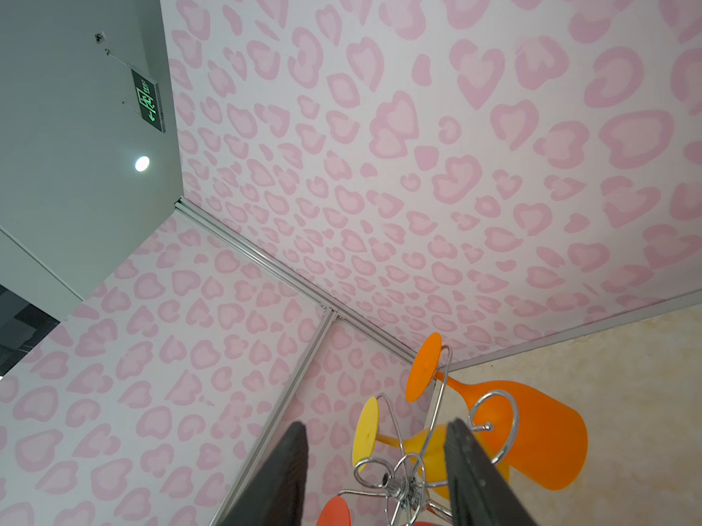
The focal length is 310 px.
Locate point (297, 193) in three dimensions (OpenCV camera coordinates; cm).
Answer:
(-12.4, -15.2, 73.1)

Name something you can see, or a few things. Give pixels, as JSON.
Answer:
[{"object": "chrome wine glass rack", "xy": [394, 481]}]

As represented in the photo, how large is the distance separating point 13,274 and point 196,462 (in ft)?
6.976

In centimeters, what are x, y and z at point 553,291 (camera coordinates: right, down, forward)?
(39.1, 5.2, 56.4)

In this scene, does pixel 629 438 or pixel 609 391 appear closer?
pixel 629 438

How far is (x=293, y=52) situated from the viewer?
0.496m

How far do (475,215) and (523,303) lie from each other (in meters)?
0.232

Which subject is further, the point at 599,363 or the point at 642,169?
the point at 599,363

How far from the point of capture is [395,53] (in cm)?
42.0

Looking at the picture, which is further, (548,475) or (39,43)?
(39,43)

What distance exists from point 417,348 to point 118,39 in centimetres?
216.9

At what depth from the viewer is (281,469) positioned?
7.4cm

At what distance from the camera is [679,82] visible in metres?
0.298

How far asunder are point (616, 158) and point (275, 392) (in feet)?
2.860

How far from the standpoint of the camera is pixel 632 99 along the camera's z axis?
325 millimetres

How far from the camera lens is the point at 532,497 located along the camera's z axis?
19.02 inches

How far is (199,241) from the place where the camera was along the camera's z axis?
959 millimetres

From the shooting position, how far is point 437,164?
0.504 meters
